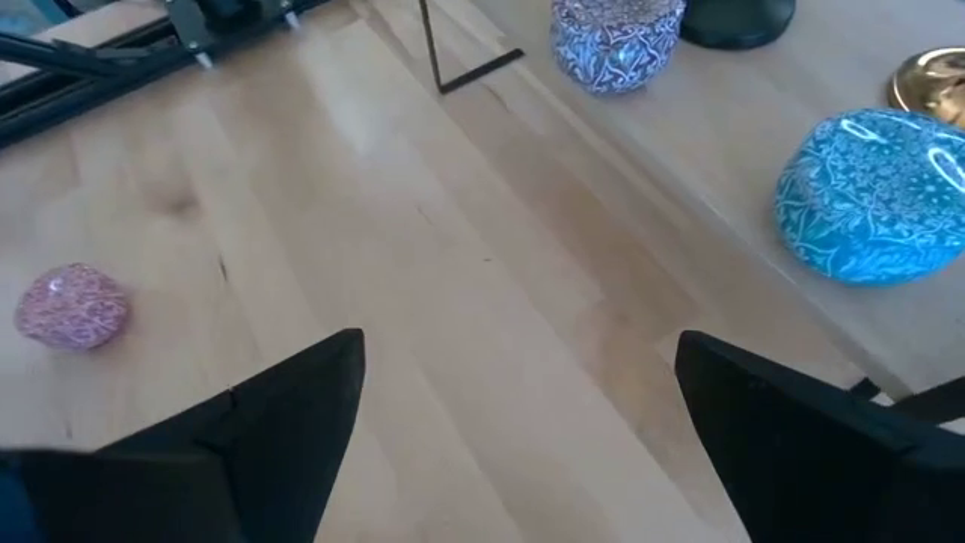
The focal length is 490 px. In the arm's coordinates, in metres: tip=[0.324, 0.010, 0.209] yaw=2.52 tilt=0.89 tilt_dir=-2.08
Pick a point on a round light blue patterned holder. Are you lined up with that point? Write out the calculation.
Round light blue patterned holder: pixel (869, 205)
Going straight down, the gripper lands at: (546, 480)
Gap right in the image ≈ 0.114 m
Gap up in the image ≈ 0.061 m
Image right, in the arm's axes = (cos(yaw), sin(yaw)) = (cos(2.52), sin(2.52)) = (-0.813, 0.582)
Image up, in the arm's axes = (-sin(yaw), cos(yaw)) = (-0.582, -0.813)
Move = gap right * image right + gap up * image up = 0.114 * (-0.813, 0.582) + 0.061 * (-0.582, -0.813) = (-0.128, 0.017) m
Target = tip + move = (0.324, 0.010) + (-0.128, 0.017) = (0.196, 0.027) m
Distance to move = sqrt((-0.128)^2 + 0.017^2) = 0.129 m
Lined up (within 0.02 m)? 0.129 >= 0.02, so no
